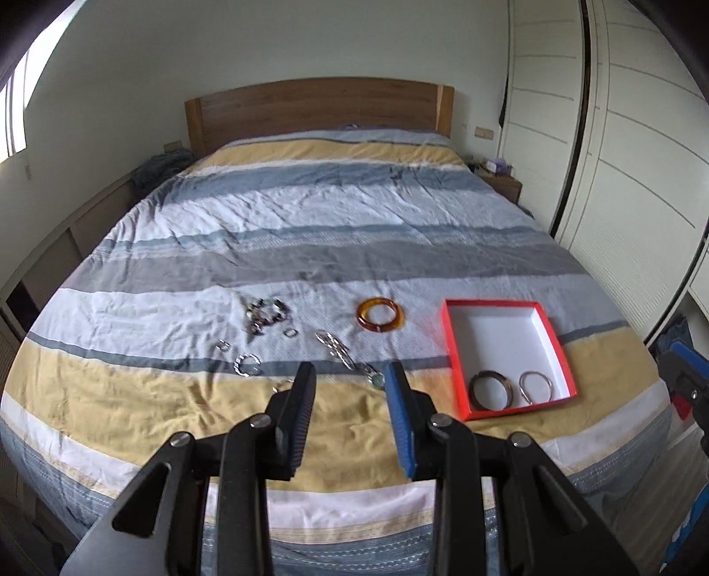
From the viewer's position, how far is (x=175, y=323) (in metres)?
0.43

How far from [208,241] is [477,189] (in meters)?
1.05

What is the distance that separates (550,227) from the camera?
1343 millimetres

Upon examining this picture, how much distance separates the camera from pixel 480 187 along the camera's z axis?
1.05m

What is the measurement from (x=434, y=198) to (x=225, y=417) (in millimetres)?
912

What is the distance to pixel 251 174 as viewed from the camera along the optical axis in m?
1.11

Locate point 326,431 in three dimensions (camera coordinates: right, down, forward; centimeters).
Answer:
(-3.1, 16.7, 31.1)

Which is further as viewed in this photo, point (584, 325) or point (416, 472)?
point (584, 325)

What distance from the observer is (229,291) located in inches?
19.70

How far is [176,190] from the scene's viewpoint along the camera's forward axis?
1.05 metres

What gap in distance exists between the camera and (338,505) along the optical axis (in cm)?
24.2

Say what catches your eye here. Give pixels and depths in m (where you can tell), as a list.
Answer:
- amber bangle [380, 314]
- red box [452, 350]: 0.388 m

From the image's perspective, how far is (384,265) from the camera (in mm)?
574

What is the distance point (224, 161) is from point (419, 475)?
1.59 m

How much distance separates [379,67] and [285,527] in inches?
83.08

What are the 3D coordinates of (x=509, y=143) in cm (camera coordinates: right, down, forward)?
(121.6, -118.5, 157.7)

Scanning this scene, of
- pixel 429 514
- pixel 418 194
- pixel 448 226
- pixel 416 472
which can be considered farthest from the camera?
pixel 418 194

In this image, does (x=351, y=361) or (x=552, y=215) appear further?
(x=552, y=215)
